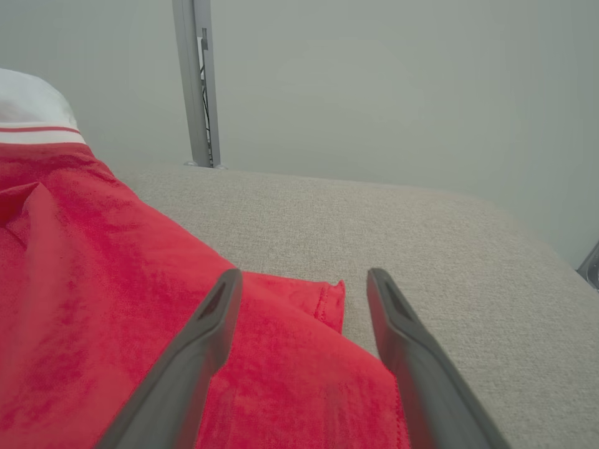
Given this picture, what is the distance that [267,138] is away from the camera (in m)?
0.693

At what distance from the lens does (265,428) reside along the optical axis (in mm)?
133

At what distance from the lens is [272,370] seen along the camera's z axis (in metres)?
0.151

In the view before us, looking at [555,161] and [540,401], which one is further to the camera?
[555,161]

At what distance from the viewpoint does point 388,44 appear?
0.593 metres

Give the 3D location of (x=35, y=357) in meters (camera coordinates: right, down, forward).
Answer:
(-0.133, 0.066, 0.146)

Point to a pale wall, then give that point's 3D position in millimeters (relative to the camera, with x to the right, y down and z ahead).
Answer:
(398, 82), at (193, -278, 623)

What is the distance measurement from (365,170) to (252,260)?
54.0 cm

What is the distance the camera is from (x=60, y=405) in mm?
132

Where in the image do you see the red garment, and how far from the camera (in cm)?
[55, 281], 17.9 cm

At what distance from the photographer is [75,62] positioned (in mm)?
632

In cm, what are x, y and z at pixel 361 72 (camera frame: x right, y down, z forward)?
(12.0, -29.4, 61.9)

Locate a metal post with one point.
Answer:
(195, 82)

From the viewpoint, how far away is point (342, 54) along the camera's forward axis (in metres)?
0.605

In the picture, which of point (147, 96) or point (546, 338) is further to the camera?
point (147, 96)

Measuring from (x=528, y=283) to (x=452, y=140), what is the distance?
49.2 cm

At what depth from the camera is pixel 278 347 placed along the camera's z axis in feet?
0.520

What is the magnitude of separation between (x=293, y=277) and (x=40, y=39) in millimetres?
756

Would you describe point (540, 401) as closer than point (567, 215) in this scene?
Yes

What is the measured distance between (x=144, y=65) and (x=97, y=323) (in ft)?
2.065
